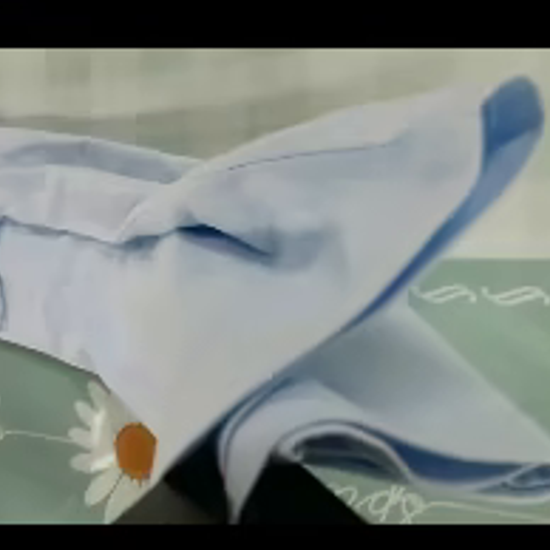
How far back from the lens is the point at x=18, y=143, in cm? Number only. 45.9
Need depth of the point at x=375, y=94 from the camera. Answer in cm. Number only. 37.7
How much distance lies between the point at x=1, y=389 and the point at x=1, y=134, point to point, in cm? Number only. 18.8
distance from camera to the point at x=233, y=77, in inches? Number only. 16.1
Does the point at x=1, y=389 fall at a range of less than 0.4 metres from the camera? No
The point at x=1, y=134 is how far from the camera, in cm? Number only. 46.7
